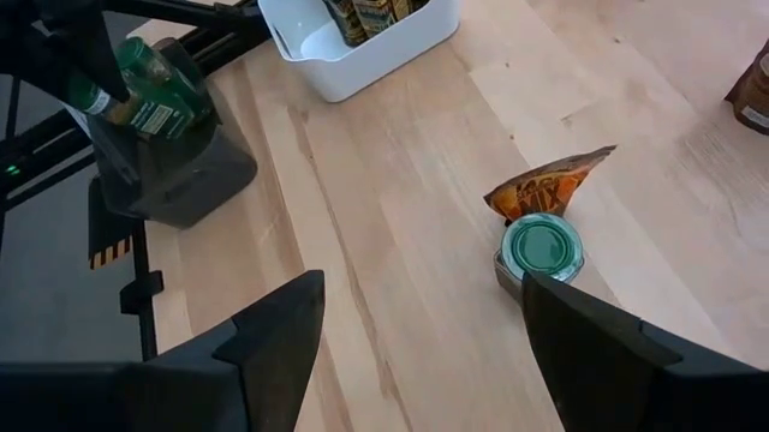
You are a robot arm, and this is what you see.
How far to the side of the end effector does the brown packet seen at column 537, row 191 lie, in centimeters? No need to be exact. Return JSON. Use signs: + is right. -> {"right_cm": 10}
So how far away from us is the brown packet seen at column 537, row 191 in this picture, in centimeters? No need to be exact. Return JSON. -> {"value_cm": 29}
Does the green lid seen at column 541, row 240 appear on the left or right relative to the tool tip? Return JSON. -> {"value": "right"}
